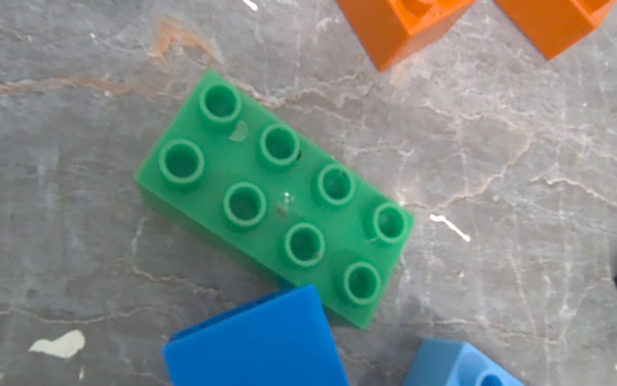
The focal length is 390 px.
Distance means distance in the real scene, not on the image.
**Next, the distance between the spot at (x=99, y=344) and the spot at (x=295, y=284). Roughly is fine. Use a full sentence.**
The spot at (x=99, y=344) and the spot at (x=295, y=284) are 5 centimeters apart.

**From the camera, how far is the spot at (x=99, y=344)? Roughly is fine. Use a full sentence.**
As far as I can tell, the spot at (x=99, y=344) is 9 centimeters from the camera.

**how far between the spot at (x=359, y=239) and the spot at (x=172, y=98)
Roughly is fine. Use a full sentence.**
The segment joining the spot at (x=359, y=239) and the spot at (x=172, y=98) has a length of 6 centimeters.

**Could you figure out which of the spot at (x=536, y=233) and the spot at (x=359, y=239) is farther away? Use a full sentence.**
When the spot at (x=536, y=233) and the spot at (x=359, y=239) are compared by camera distance, the farther is the spot at (x=536, y=233).

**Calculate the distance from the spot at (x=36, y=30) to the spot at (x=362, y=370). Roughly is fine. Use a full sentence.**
The segment joining the spot at (x=36, y=30) and the spot at (x=362, y=370) has a length of 12 centimeters.

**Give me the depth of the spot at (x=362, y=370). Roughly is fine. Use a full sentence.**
Seen from the camera, the spot at (x=362, y=370) lies at a depth of 11 centimeters.

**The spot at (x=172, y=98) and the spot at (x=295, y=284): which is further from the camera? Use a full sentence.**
Of the spot at (x=172, y=98) and the spot at (x=295, y=284), the camera is farther from the spot at (x=172, y=98).

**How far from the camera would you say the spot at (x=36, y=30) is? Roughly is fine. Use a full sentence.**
Along the camera's viewing axis, the spot at (x=36, y=30) is 10 centimeters out.

